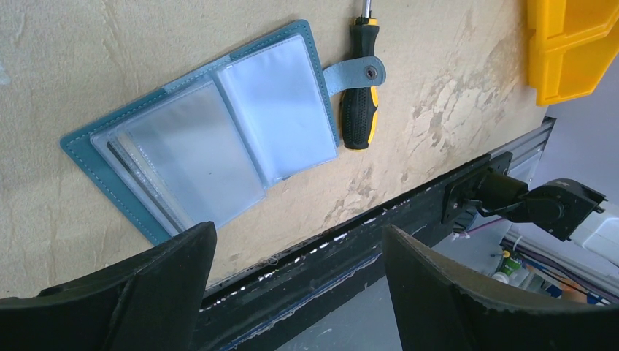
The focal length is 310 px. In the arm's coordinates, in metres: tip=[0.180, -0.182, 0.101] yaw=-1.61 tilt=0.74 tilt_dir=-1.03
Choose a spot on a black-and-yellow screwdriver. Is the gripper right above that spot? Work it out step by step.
Black-and-yellow screwdriver: pixel (360, 99)
Where the gripper would land: (226, 171)
Error right in the picture ≈ 0.110 m
Error up in the picture ≈ 0.034 m
Picture right, in the arm's axes = (cos(yaw), sin(yaw)) = (cos(-1.61), sin(-1.61)) = (-0.039, -0.999)
Picture up, in the arm's axes = (-sin(yaw), cos(yaw)) = (0.999, -0.039)
Move = error right × picture right + error up × picture up = 0.110 × (-0.039, -0.999) + 0.034 × (0.999, -0.039) = (0.030, -0.111) m
Goal = tip + move = (0.180, -0.182) + (0.030, -0.111) = (0.210, -0.293) m
Distance to move = √(0.030² + (-0.111)²) = 0.115 m
Lined up (within 0.02 m)? 0.115 ≥ 0.02, so no
